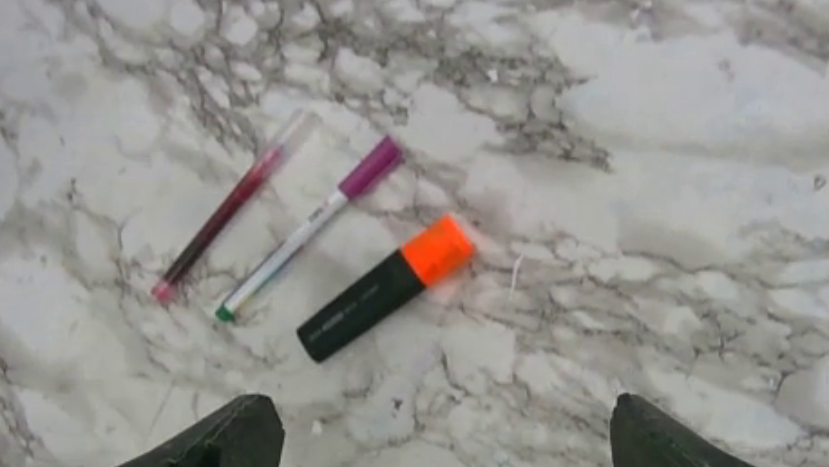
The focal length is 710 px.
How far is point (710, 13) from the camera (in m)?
0.39
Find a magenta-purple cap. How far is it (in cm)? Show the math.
Pixel: (384, 154)
Edges: (346, 196), (397, 145)
Apparent span = sqrt((397 - 346)**2 + (196 - 145)**2) = 72 px
Actual span ~ 4.1 cm
Distance = focal length * actual span / apparent span = 710 * 4.1 / 72 = 40.4 cm
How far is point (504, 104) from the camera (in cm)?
40.4
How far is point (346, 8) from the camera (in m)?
0.44
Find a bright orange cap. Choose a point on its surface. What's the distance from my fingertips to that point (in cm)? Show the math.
Where the fingertips would meet: at (440, 415), depth ~ 14.9 cm
Bright orange cap: at (440, 248), depth ~ 37.3 cm
Ahead = object depth - fingertip depth = 37.3 - 14.9 = 22.4 cm
Right of the fingertips ~ -0.9 cm
Down from the fingertips ~ -5.8 cm
Total distance = sqrt(ahead**2 + right**2 + down**2) = sqrt(22.4**2 + (-0.9)**2 + (-5.8)**2) = 23.2 cm
